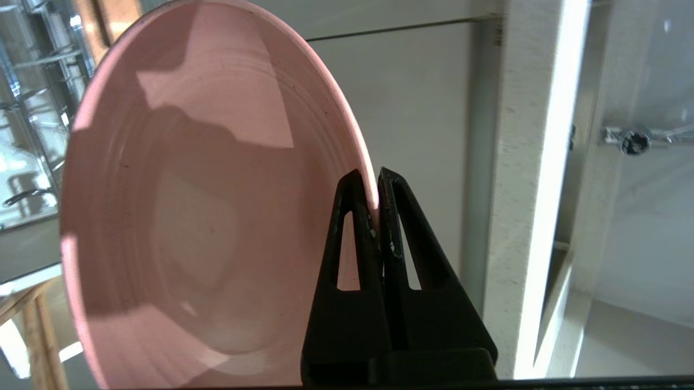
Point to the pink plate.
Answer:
(206, 206)

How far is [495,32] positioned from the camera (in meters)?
0.29
